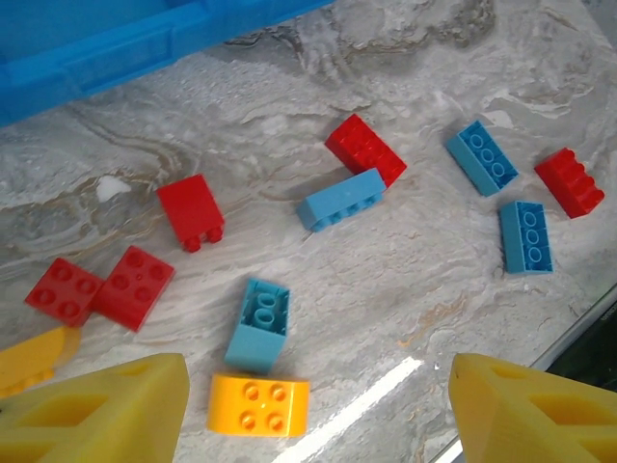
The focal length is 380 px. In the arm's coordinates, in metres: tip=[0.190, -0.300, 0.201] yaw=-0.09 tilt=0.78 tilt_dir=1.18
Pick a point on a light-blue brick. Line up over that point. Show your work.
Light-blue brick: pixel (259, 326)
Going straight down, the gripper lands at: (246, 356)
Gap right in the picture ~ 0.007 m
Gap up in the picture ~ 0.019 m
Picture right, in the arm's axes = (cos(yaw), sin(yaw)) = (cos(-0.09), sin(-0.09)) = (0.996, -0.090)
Picture up, in the arm's axes = (-sin(yaw), cos(yaw)) = (0.090, 0.996)
Move = gap right * picture right + gap up * picture up = 0.007 * (0.996, -0.090) + 0.019 * (0.090, 0.996) = (0.009, 0.018) m
Target = tip + move = (0.190, -0.300) + (0.009, 0.018) = (0.199, -0.282) m
Distance to move = sqrt(0.009**2 + 0.018**2) = 0.02012 m
Already lined up (within 0.02 m)? 0.02012 >= 0.02, so no
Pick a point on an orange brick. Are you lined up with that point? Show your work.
Orange brick: pixel (259, 405)
Going straight down, the gripper lands at: (246, 356)
Gap right in the picture ~ 0.008 m
Gap up in the picture ~ -0.027 m
Picture right, in the arm's axes = (cos(yaw), sin(yaw)) = (cos(-0.09), sin(-0.09)) = (0.996, -0.090)
Picture up, in the arm's axes = (-sin(yaw), cos(yaw)) = (0.090, 0.996)
Move = gap right * picture right + gap up * picture up = 0.008 * (0.996, -0.090) + (-0.027) * (0.090, 0.996) = (0.006, -0.028) m
Target = tip + move = (0.190, -0.300) + (0.006, -0.028) = (0.196, -0.328) m
Distance to move = sqrt(0.006**2 + (-0.028)**2) = 0.029 m
Lined up (within 0.02 m)? 0.029 >= 0.02, so no
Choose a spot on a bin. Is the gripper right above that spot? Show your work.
Bin: pixel (116, 48)
Going straight down, the gripper lands at: (246, 356)
Gap right in the picture ~ -0.095 m
Gap up in the picture ~ 0.184 m
Picture right, in the arm's axes = (cos(yaw), sin(yaw)) = (cos(-0.09), sin(-0.09)) = (0.996, -0.090)
Picture up, in the arm's axes = (-sin(yaw), cos(yaw)) = (0.090, 0.996)
Move = gap right * picture right + gap up * picture up = -0.095 * (0.996, -0.090) + 0.184 * (0.090, 0.996) = (-0.078, 0.192) m
Target = tip + move = (0.190, -0.300) + (-0.078, 0.192) = (0.112, -0.108) m
Distance to move = sqrt((-0.078)**2 + 0.192**2) = 0.207 m
Lined up (within 0.02 m)? 0.207 >= 0.02, so no
